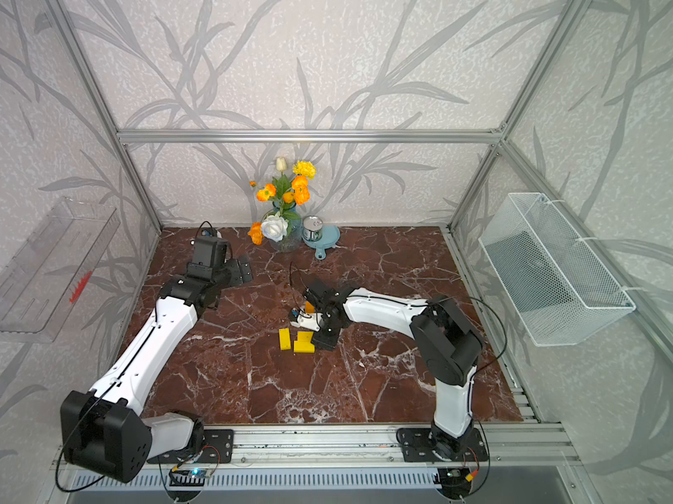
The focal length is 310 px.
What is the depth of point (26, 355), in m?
0.668
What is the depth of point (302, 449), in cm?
75.7
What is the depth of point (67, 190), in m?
0.786
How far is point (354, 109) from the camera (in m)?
0.924
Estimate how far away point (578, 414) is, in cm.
73.8
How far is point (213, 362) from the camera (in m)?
0.888
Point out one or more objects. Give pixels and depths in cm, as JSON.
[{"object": "silver metal can", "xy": [312, 224], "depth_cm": 116.3}, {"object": "white wire mesh basket", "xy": [578, 303], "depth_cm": 59.6}, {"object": "red clip in shelf", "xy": [81, 285], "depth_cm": 67.0}, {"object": "artificial flower bouquet", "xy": [291, 187], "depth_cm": 78.6}, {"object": "small yellow wooden block", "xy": [284, 333], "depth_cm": 93.3}, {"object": "aluminium front rail", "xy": [541, 446], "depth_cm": 76.4}]
